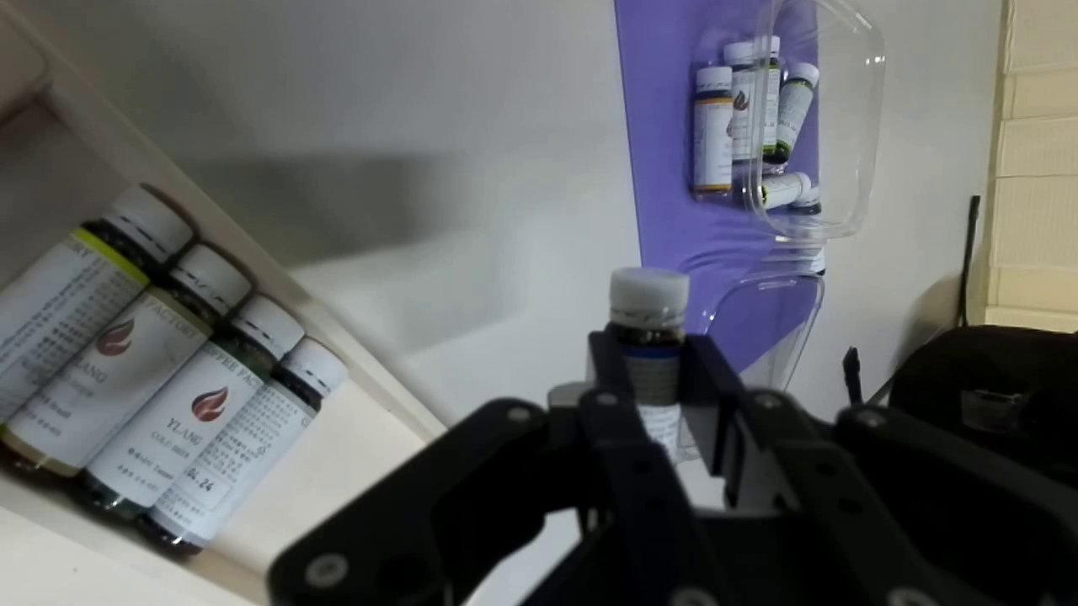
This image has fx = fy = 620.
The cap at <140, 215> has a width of 1.4 cm.
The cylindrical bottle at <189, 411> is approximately 2.2 cm in width.
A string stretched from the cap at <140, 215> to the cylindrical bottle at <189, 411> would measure 6.2 cm.
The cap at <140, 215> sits 18.4 cm from the camera.
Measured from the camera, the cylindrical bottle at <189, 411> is 19.6 cm away.
